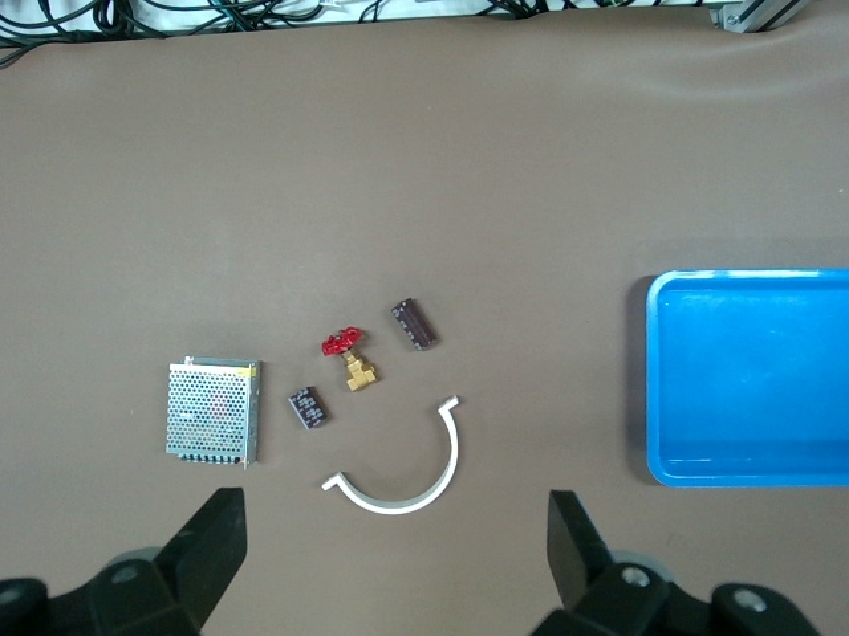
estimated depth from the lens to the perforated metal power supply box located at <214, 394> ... 61.7cm.
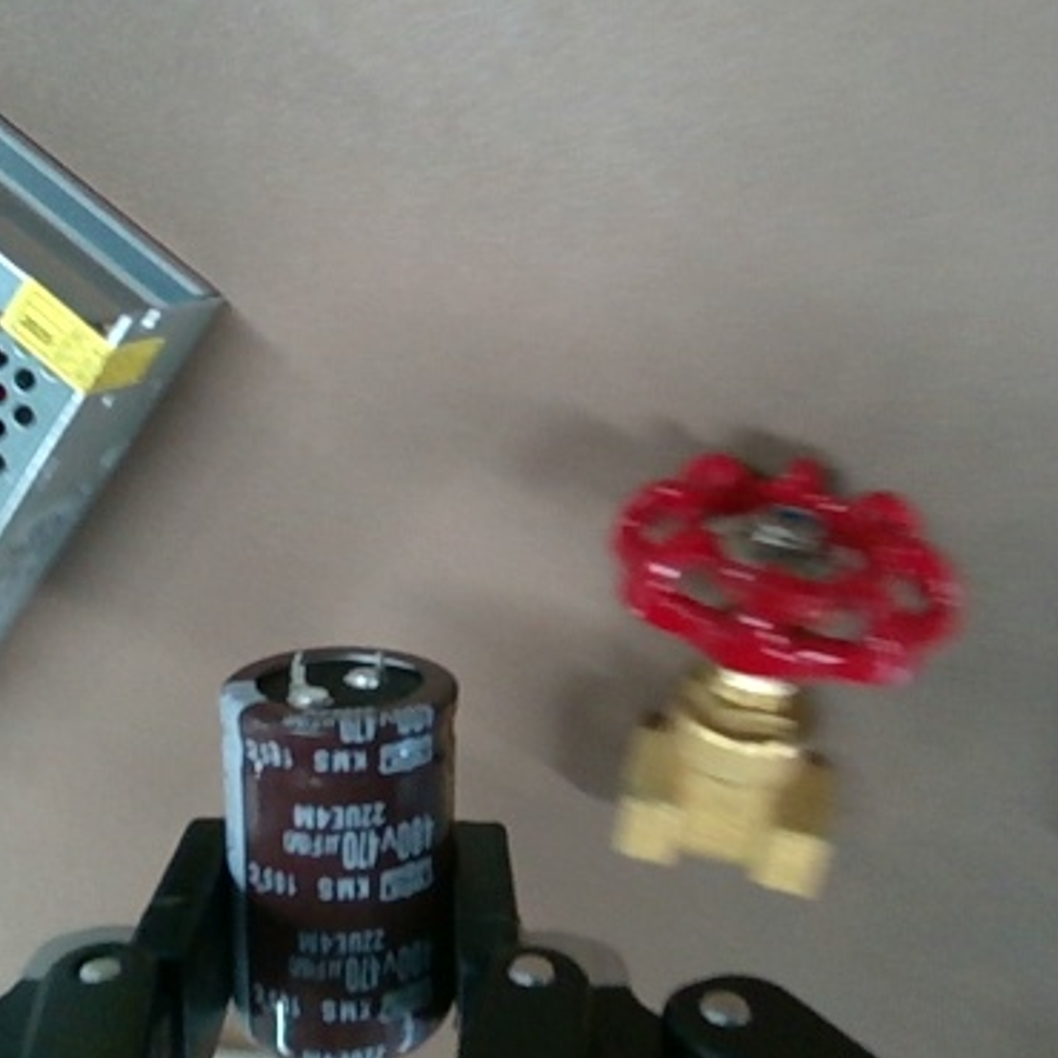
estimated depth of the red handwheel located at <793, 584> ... 16.0cm.
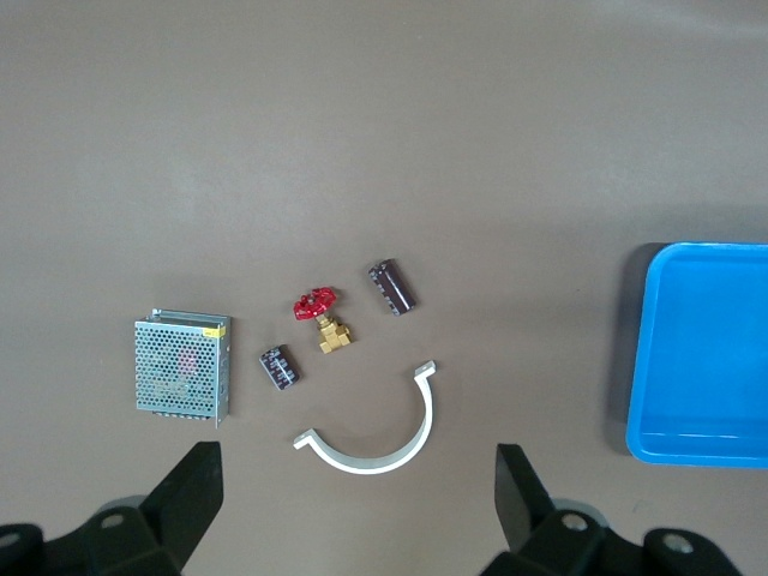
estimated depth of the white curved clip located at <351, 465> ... 57.8cm.
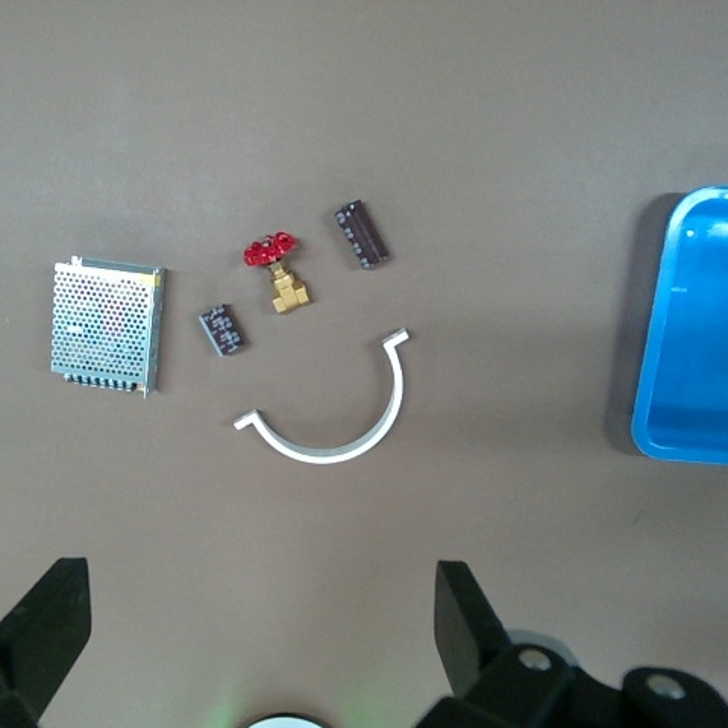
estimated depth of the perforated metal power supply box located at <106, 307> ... 57.4cm.
